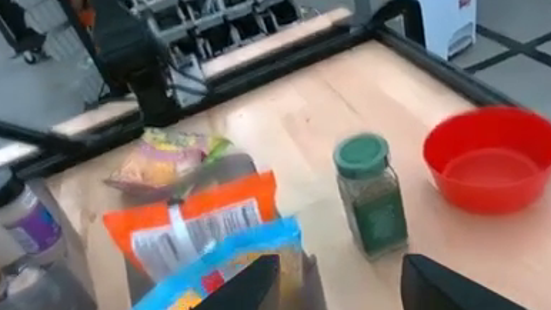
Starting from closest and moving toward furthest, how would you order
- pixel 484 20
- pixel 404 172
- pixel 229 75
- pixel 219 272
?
pixel 219 272, pixel 404 172, pixel 229 75, pixel 484 20

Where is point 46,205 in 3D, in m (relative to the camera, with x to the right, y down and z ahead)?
(-0.261, 0.058, 0.532)

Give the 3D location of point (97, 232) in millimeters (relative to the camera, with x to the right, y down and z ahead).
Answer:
(-220, 96, 574)

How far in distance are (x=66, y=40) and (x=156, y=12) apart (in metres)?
0.788

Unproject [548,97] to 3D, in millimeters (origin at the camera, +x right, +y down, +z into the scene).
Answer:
(1130, -235, 1874)

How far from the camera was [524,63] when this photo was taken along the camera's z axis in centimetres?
212.5

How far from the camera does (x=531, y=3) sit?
256.4cm

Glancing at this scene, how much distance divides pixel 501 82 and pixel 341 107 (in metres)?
1.728

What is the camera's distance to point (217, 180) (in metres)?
0.475

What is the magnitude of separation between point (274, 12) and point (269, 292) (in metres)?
2.398

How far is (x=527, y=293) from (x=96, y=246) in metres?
0.460

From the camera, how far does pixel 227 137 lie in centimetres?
65.9

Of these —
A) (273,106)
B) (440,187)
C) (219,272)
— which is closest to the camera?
(219,272)

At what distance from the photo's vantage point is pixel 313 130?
0.608 metres

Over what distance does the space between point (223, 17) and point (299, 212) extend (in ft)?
6.317

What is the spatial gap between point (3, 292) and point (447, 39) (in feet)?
7.137

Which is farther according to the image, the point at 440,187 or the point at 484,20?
the point at 484,20

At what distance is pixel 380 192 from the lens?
14.30 inches

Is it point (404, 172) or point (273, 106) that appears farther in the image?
point (273, 106)

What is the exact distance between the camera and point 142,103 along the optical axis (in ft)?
2.385

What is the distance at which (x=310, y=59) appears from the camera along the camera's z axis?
758mm

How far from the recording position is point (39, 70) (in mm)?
3899

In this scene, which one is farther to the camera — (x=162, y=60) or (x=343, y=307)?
(x=162, y=60)
